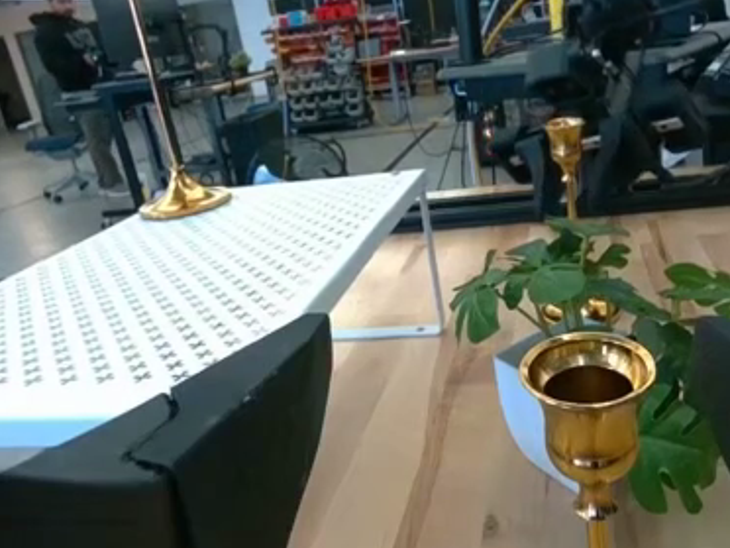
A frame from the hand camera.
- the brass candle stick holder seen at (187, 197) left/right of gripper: Left
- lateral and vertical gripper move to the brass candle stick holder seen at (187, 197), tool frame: Left: 0.206 m and down: 0.078 m
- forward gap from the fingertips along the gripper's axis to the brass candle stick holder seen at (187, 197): 0.341 m
